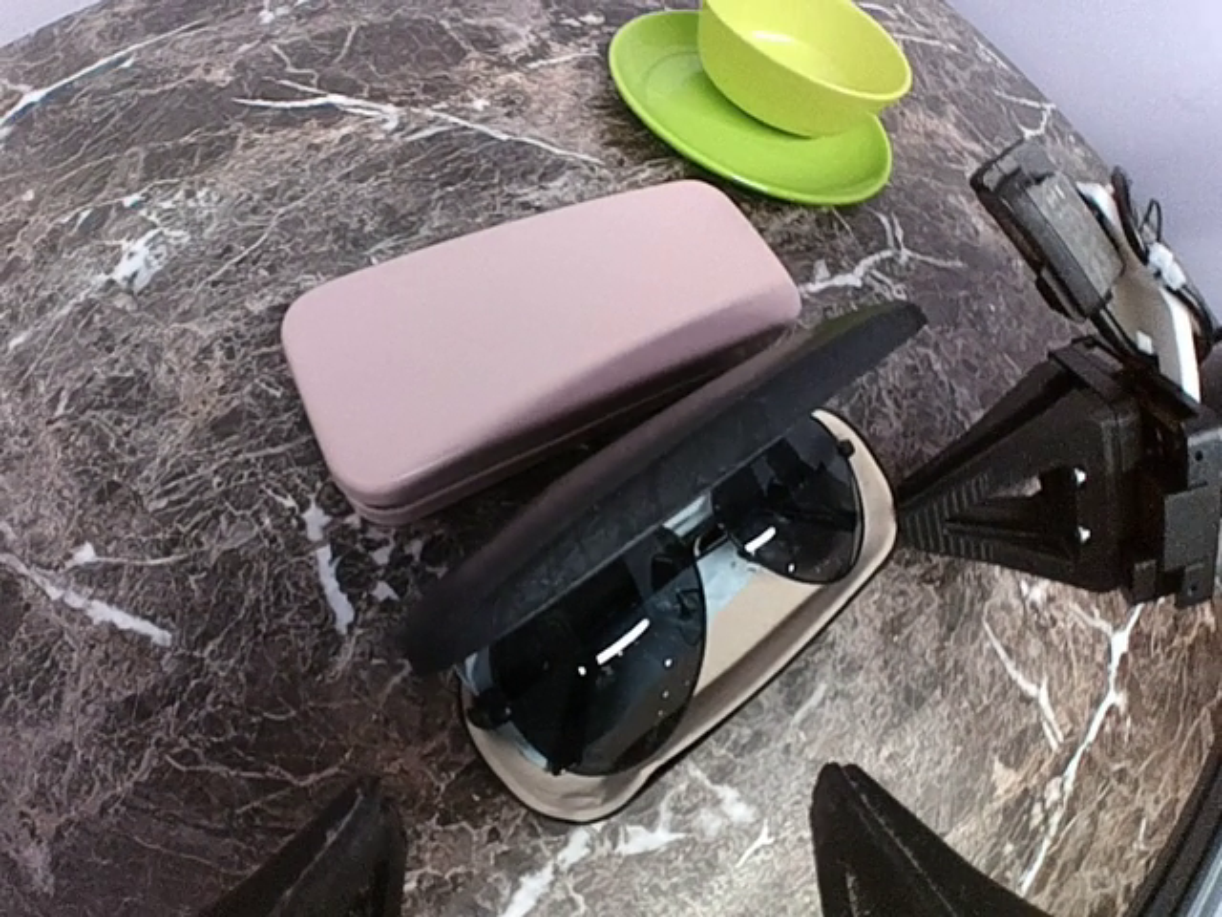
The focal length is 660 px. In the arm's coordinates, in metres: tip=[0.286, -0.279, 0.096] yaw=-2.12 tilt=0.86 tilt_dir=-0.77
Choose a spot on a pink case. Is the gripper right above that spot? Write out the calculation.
Pink case: pixel (447, 363)
Spot straight below the gripper: (537, 776)
Offset right in the image ~ -0.030 m
Offset up in the image ~ 0.107 m
Image right, in the arm's axes = (cos(yaw), sin(yaw)) = (cos(-2.12), sin(-2.12)) = (-0.522, -0.853)
Image up, in the arm's axes = (-sin(yaw), cos(yaw)) = (0.853, -0.522)
Move = offset right * image right + offset up * image up = -0.030 * (-0.522, -0.853) + 0.107 * (0.853, -0.522) = (0.107, -0.030) m
Goal = tip + move = (0.286, -0.279) + (0.107, -0.030) = (0.393, -0.309) m
Distance to move = sqrt(0.107**2 + (-0.030)**2) = 0.111 m
Lined up (within 0.02 m)? 0.111 >= 0.02, so no
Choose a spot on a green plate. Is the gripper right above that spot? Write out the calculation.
Green plate: pixel (659, 77)
Spot straight below the gripper: (537, 776)
Offset right in the image ~ 0.050 m
Offset up in the image ~ 0.296 m
Image right, in the arm's axes = (cos(yaw), sin(yaw)) = (cos(-2.12), sin(-2.12)) = (-0.522, -0.853)
Image up, in the arm's axes = (-sin(yaw), cos(yaw)) = (0.853, -0.522)
Move = offset right * image right + offset up * image up = 0.050 * (-0.522, -0.853) + 0.296 * (0.853, -0.522) = (0.226, -0.197) m
Goal = tip + move = (0.286, -0.279) + (0.226, -0.197) = (0.512, -0.476) m
Distance to move = sqrt(0.226**2 + (-0.197)**2) = 0.300 m
Lined up (within 0.02 m)? 0.300 >= 0.02, so no
